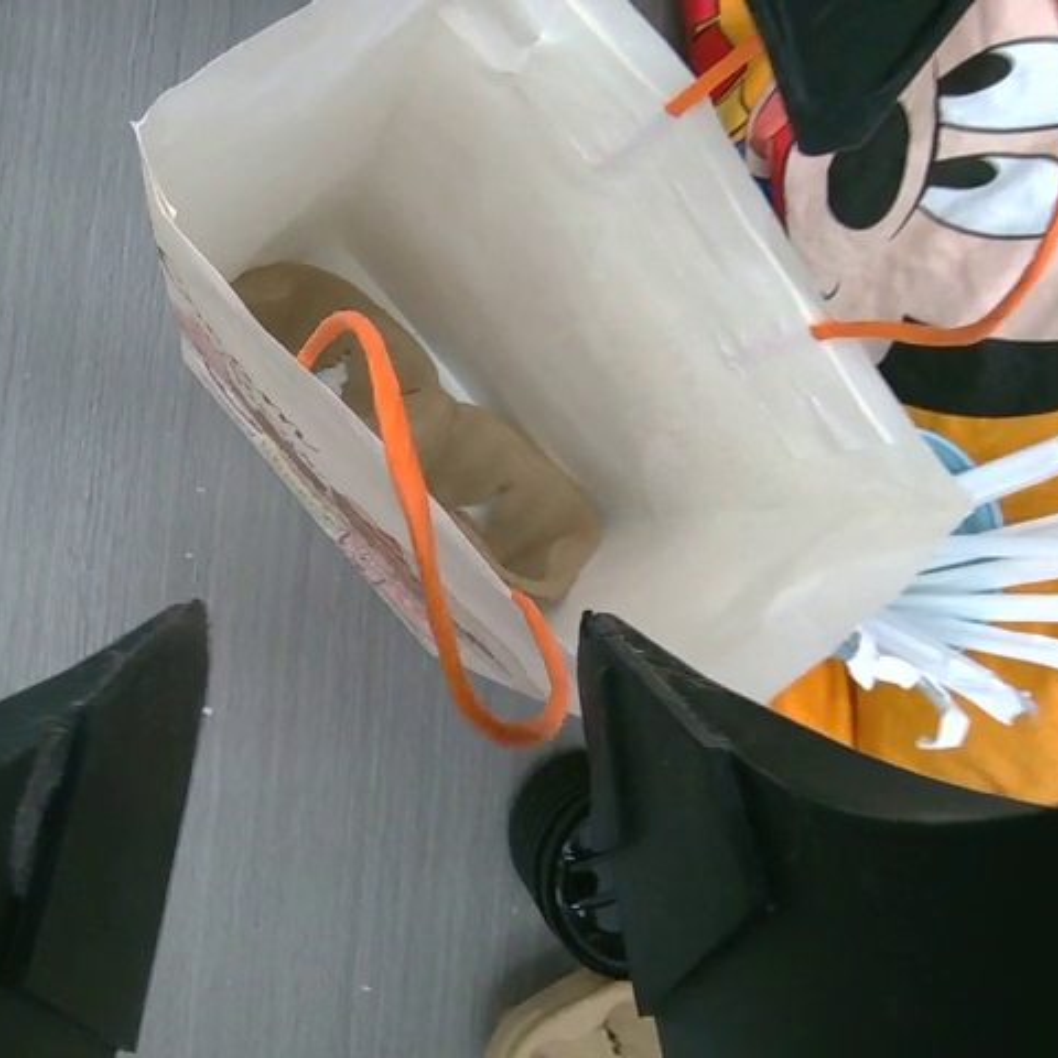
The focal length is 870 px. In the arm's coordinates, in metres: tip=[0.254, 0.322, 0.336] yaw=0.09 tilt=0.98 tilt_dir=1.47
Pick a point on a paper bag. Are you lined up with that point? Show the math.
Paper bag: at (479, 159)
Spot straight below the gripper: (234, 608)
Gap right in the image ~ 0.066 m
Gap up in the image ~ 0.160 m
Image right, in the arm's axes = (cos(yaw), sin(yaw)) = (cos(0.09), sin(0.09)) = (0.996, 0.090)
Image up, in the arm's axes = (-sin(yaw), cos(yaw)) = (-0.090, 0.996)
Move = gap right * image right + gap up * image up = 0.066 * (0.996, 0.090) + 0.160 * (-0.090, 0.996) = (0.051, 0.165) m
Target = tip + move = (0.254, 0.322) + (0.051, 0.165) = (0.305, 0.487) m
Distance to move = sqrt(0.051**2 + 0.165**2) = 0.173 m
Lined up (within 0.02 m)? 0.173 >= 0.02, so no
